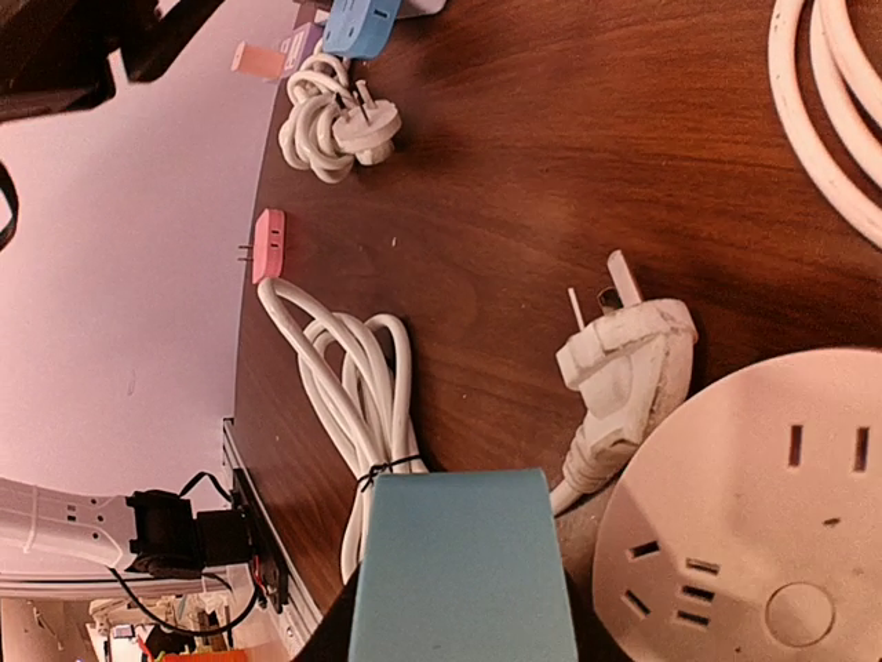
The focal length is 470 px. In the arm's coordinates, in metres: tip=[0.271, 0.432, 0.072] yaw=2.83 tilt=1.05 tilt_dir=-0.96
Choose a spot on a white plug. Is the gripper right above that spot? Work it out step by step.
White plug: at (626, 362)
Going straight down, the gripper lands at: (614, 523)
Error right in the image ≈ 0.021 m
Error up in the image ≈ 0.047 m
Image right, in the arm's axes = (cos(yaw), sin(yaw)) = (cos(2.83), sin(2.83)) = (-0.952, 0.307)
Image up, in the arm's axes = (-sin(yaw), cos(yaw)) = (-0.307, -0.952)
Move = error right × image right + error up × image up = 0.021 × (-0.952, 0.307) + 0.047 × (-0.307, -0.952) = (-0.034, -0.038) m
Target = tip + move = (0.271, 0.432) + (-0.034, -0.038) = (0.237, 0.394) m
Distance to move = √((-0.034)² + (-0.038)²) = 0.051 m
Lined up (within 0.02 m)? 0.051 ≥ 0.02, so no
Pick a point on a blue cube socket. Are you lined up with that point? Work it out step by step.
Blue cube socket: at (360, 24)
Going straight down, the gripper lands at: (614, 523)
Error right in the image ≈ -0.084 m
Error up in the image ≈ 0.218 m
Image right, in the arm's axes = (cos(yaw), sin(yaw)) = (cos(2.83), sin(2.83)) = (-0.952, 0.307)
Image up, in the arm's axes = (-sin(yaw), cos(yaw)) = (-0.307, -0.952)
Move = error right × image right + error up × image up = -0.084 × (-0.952, 0.307) + 0.218 × (-0.307, -0.952) = (0.013, -0.233) m
Target = tip + move = (0.271, 0.432) + (0.013, -0.233) = (0.284, 0.199) m
Distance to move = √(0.013² + (-0.233)²) = 0.233 m
Lined up (within 0.02 m)? 0.233 ≥ 0.02, so no
